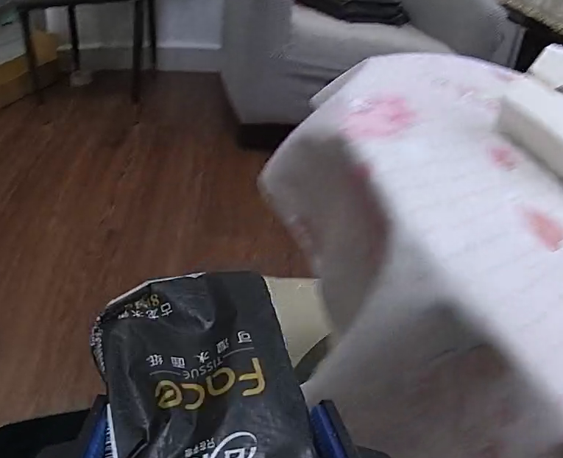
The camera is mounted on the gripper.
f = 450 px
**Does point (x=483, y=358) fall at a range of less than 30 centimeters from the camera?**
yep

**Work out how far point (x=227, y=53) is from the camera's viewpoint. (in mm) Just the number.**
1186

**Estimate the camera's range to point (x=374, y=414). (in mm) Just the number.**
190

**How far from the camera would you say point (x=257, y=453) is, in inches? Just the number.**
3.7

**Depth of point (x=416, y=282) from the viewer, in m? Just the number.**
0.163

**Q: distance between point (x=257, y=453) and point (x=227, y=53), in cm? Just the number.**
122.6

